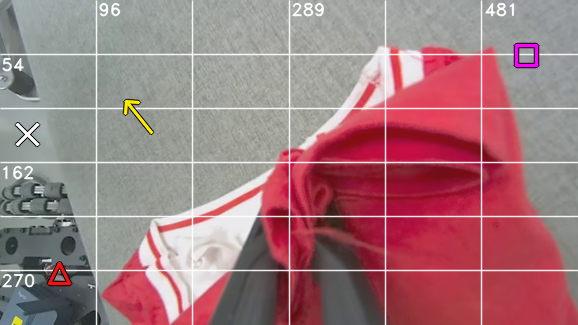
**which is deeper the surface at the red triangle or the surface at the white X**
the surface at the white X

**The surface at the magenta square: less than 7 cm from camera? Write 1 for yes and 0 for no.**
0

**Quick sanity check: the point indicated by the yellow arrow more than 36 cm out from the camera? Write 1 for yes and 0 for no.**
0

